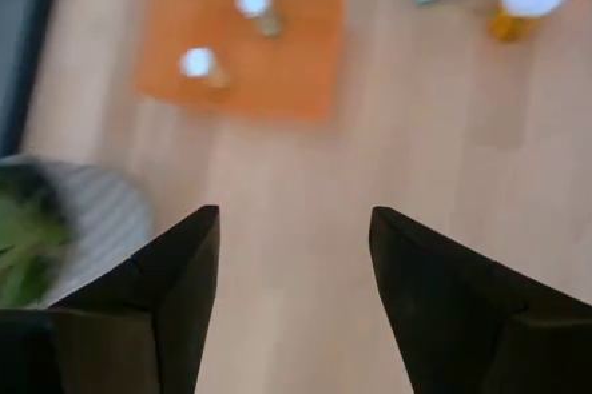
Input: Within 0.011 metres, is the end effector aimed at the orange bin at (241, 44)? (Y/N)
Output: N.
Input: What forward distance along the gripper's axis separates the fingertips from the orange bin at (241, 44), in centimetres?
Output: 37.5
